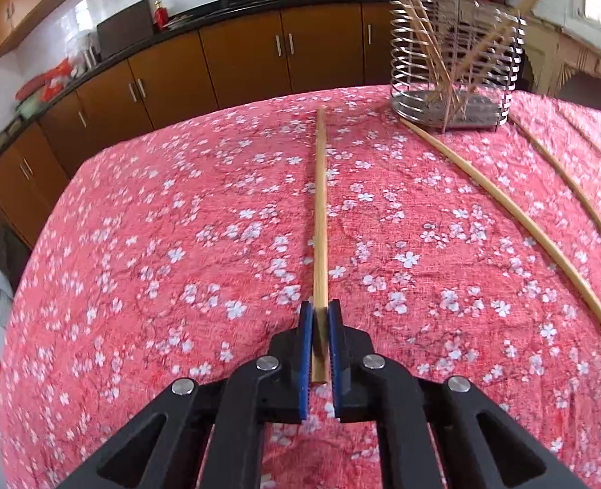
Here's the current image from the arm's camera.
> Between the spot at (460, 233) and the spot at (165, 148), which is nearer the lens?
spot at (460, 233)
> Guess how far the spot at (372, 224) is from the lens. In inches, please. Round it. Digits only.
6
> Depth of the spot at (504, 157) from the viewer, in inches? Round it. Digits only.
8
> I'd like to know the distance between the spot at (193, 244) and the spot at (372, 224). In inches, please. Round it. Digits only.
5
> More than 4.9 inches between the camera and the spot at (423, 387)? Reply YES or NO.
NO.
